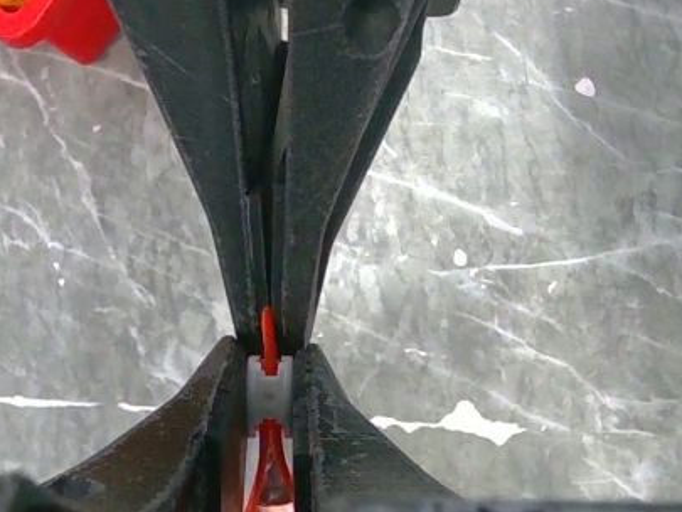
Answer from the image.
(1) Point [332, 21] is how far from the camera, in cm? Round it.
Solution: 10 centimetres
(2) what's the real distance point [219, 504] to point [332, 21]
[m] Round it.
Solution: 0.07 metres
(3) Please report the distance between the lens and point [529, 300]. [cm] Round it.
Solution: 36 centimetres
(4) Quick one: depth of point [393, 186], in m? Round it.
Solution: 0.39 metres
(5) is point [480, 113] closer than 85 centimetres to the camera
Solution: yes
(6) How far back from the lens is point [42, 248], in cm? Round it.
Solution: 42 centimetres
